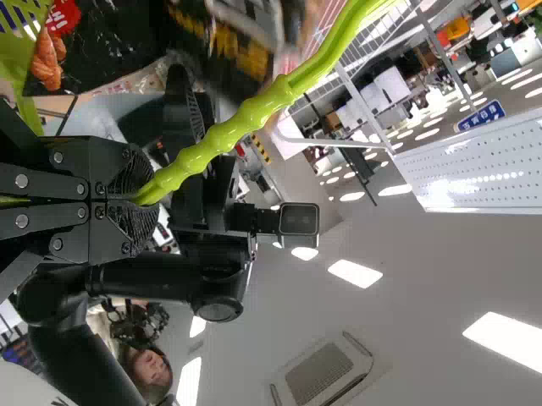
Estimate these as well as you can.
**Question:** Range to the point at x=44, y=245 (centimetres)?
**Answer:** 12.9 centimetres

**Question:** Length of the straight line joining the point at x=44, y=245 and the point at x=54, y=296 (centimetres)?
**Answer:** 44.2 centimetres

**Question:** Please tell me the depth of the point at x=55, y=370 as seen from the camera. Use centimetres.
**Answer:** 49.7 centimetres

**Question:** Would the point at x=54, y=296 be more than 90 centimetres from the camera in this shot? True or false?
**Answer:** False

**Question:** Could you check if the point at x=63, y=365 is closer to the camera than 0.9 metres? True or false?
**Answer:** True

